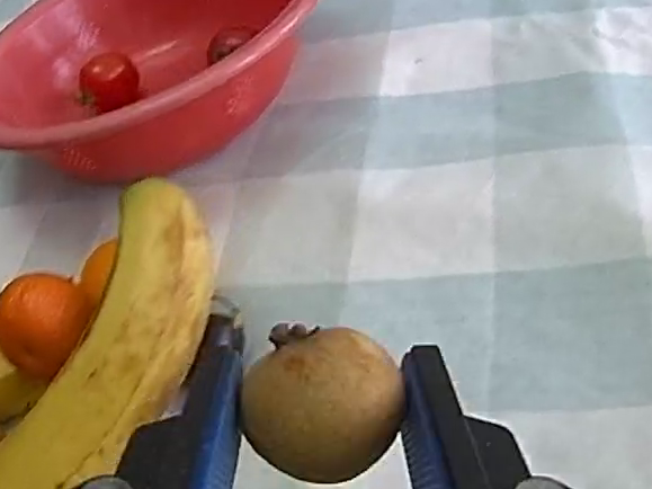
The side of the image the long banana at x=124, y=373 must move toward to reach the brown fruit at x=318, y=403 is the right.
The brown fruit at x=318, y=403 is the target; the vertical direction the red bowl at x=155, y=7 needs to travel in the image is down.
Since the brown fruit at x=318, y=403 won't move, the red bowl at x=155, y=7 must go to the right in the image to meet it.
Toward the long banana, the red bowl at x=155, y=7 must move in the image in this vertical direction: down.
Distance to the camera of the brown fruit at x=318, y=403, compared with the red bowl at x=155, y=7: closer.
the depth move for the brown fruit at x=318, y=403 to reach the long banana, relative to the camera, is farther
